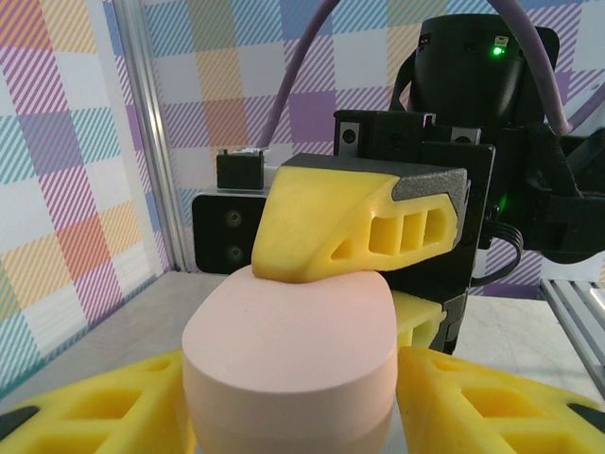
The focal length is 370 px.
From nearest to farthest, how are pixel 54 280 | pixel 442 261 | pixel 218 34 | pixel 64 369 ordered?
pixel 442 261 → pixel 64 369 → pixel 54 280 → pixel 218 34

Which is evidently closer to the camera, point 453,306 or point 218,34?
point 453,306

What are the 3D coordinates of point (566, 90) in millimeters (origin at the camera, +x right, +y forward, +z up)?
(405, 551, 207)

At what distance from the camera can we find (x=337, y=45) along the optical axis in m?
0.620

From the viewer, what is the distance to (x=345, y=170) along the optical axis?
3.71 inches

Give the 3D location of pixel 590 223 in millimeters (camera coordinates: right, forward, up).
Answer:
(156, 195, 2)

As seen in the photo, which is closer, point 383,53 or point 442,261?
point 442,261

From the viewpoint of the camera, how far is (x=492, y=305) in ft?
1.913

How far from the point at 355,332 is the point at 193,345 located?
3.1 centimetres

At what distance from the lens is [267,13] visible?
2.078 ft

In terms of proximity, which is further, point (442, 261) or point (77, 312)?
point (77, 312)

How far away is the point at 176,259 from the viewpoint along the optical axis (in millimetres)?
849

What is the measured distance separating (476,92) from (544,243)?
92mm

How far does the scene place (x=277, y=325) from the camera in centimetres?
7.2

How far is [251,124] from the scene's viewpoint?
2.336 ft

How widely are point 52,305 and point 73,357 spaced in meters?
0.094

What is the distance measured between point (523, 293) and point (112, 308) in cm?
75.6

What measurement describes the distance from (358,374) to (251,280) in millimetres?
34

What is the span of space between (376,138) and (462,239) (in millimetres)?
51

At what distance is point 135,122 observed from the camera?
29.15 inches

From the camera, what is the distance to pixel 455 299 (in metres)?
0.137

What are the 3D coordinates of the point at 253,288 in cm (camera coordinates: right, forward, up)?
(-1.0, 8.3, -1.3)

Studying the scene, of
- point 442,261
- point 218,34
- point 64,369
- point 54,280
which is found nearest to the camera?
point 442,261
